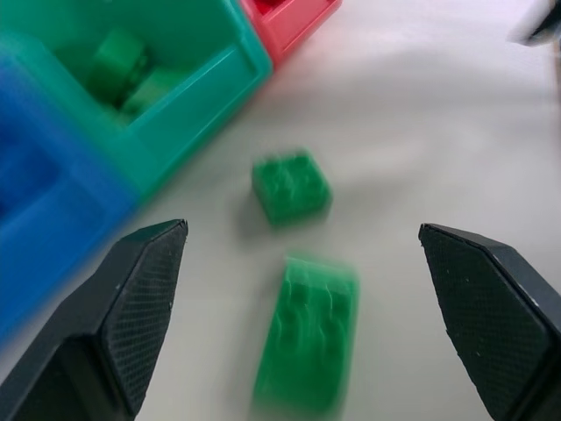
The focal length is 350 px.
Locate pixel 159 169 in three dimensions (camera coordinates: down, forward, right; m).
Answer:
(-0.020, 0.162, -0.056)

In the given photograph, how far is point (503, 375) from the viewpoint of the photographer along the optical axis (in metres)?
0.07

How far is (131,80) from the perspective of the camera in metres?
0.22

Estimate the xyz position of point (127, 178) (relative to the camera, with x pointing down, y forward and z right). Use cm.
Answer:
(-1.4, 15.0, -6.6)

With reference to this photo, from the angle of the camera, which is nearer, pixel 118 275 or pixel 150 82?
pixel 118 275

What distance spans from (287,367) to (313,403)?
1.6 centimetres

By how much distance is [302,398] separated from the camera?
12.7cm

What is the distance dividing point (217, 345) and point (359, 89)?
211 millimetres

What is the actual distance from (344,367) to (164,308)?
7.8cm

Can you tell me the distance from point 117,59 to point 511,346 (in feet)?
0.81

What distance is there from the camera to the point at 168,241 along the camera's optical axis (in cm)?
8.7

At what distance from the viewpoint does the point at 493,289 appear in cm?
6.9

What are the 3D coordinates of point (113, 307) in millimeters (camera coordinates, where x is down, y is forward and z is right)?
(17, 59, -29)

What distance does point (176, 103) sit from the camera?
17.0cm

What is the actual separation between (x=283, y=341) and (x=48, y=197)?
107 millimetres

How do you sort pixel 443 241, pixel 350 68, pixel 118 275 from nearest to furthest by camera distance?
pixel 118 275 → pixel 443 241 → pixel 350 68

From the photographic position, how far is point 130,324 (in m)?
0.06

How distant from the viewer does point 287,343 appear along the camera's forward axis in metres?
0.13

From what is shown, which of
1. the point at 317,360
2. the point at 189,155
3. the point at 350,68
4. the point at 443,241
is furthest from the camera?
the point at 350,68

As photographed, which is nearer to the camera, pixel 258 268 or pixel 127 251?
pixel 127 251

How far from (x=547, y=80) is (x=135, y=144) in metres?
0.32

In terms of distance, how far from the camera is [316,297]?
142mm
